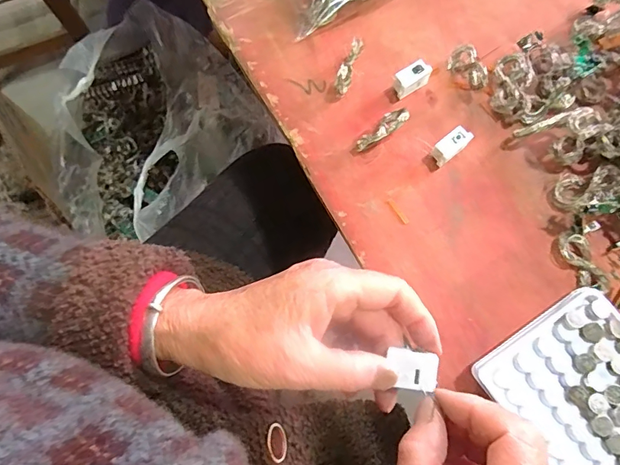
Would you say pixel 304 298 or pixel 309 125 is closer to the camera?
pixel 304 298

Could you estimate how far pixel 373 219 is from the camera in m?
0.319

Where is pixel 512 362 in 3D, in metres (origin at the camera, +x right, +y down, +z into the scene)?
(0.123, 0.079, 0.270)

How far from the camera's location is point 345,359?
0.726 feet

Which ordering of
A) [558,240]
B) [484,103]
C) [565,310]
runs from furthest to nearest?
[484,103] → [558,240] → [565,310]

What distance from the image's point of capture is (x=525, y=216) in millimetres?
316

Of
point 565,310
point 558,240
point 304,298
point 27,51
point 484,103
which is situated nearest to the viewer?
point 304,298

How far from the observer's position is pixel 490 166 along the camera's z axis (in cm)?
32.8

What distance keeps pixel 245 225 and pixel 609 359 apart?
0.308m

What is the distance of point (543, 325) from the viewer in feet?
0.898

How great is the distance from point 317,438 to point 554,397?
166mm

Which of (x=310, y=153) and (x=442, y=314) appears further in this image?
(x=310, y=153)

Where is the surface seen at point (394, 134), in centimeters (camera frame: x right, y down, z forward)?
(6.5, -7.5, 33.9)

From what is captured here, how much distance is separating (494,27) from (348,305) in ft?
0.919

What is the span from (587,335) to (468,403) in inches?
4.52

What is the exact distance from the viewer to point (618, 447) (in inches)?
9.84

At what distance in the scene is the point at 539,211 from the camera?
0.316 meters

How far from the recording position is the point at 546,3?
0.369 meters

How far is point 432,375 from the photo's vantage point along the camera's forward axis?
23.3 cm

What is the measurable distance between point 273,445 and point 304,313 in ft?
0.422

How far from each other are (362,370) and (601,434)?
152 millimetres

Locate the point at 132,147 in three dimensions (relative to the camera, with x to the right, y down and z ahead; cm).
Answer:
(-31.2, -15.0, 78.8)

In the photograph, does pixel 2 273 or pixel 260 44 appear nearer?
pixel 2 273
